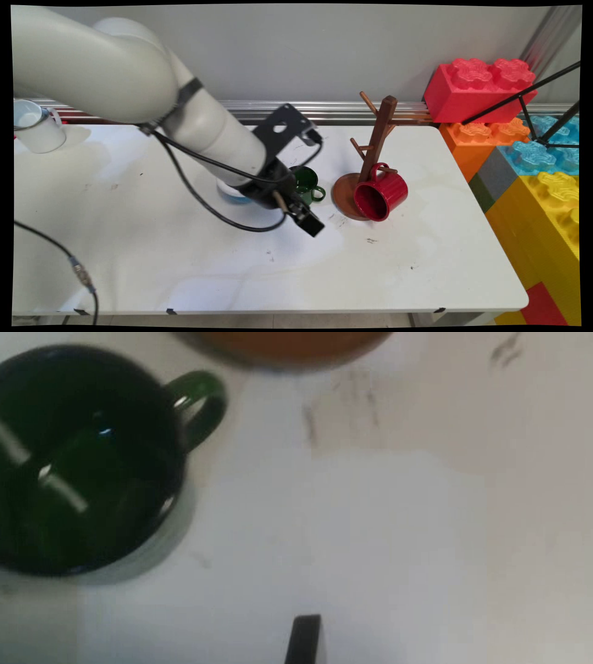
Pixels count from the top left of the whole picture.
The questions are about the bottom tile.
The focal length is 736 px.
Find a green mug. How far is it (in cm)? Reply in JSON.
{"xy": [72, 460], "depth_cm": 32.9}
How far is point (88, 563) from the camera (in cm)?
26.2
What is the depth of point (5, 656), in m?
0.317
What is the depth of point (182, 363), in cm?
35.2
